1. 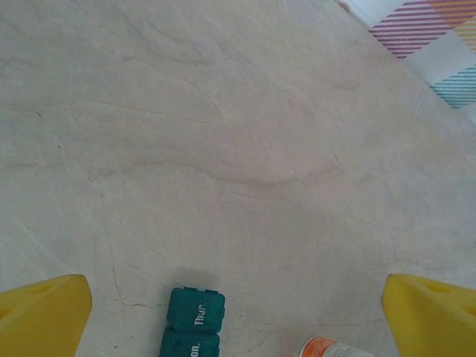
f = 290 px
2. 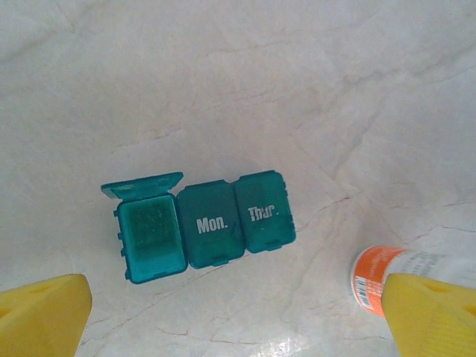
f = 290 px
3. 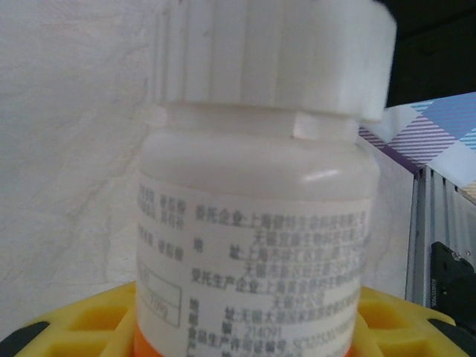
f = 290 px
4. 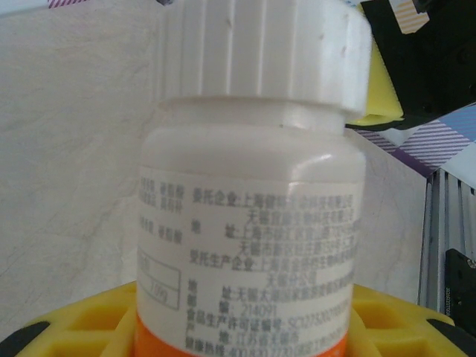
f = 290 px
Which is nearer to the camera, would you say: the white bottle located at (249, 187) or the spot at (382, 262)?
The white bottle located at (249, 187)
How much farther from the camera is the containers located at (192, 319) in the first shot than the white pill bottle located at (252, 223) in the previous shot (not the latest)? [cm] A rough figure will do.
17 centimetres
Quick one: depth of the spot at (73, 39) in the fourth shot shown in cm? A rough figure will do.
45 centimetres
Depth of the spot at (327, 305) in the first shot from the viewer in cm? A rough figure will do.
31 centimetres
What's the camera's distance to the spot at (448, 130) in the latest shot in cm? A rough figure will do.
55 centimetres
